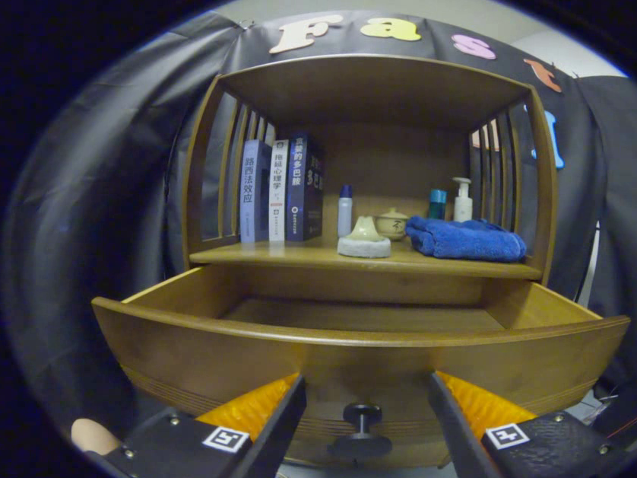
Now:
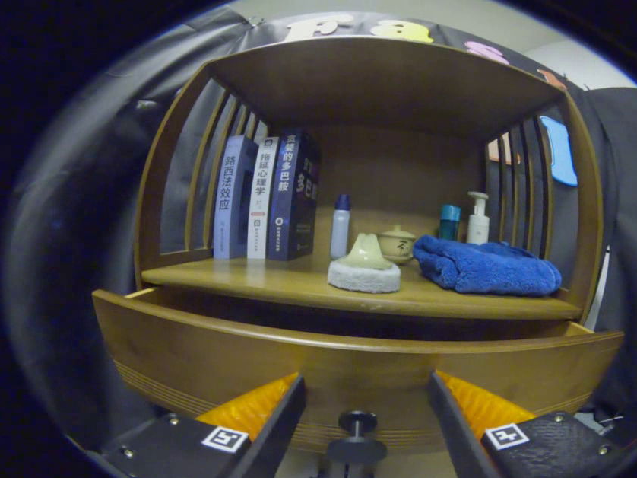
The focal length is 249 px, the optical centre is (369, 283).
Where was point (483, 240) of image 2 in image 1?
[466, 218]
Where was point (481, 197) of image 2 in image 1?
[464, 181]
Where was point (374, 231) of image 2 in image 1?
[373, 213]
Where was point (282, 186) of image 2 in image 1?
[295, 181]
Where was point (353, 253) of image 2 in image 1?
[355, 231]
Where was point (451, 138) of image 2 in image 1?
[438, 130]
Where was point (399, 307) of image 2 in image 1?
[389, 266]
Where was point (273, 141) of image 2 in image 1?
[284, 143]
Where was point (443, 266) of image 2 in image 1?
[424, 238]
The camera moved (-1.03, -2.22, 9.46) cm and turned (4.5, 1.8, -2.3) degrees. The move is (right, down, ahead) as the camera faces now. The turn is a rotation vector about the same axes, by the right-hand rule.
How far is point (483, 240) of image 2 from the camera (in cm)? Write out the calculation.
Same point in image 1: (466, 218)
Lens distortion: too large to triangulate
Estimated depth ≈ 45.5 cm
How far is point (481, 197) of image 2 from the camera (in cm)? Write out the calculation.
Same point in image 1: (464, 181)
Lens distortion: too large to triangulate
Estimated depth ≈ 43.8 cm
